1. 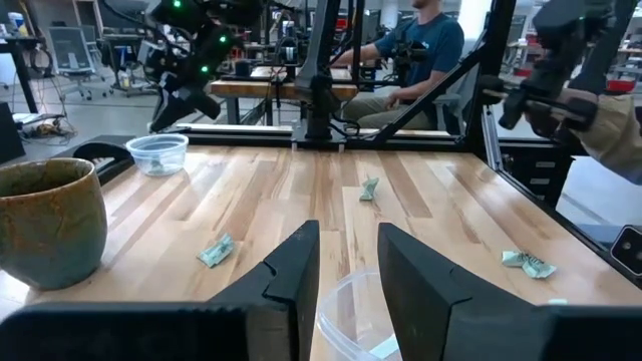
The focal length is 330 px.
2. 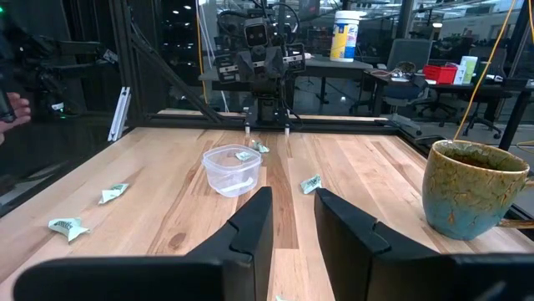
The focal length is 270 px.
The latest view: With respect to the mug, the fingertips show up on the left side of the frame.
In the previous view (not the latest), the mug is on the left.
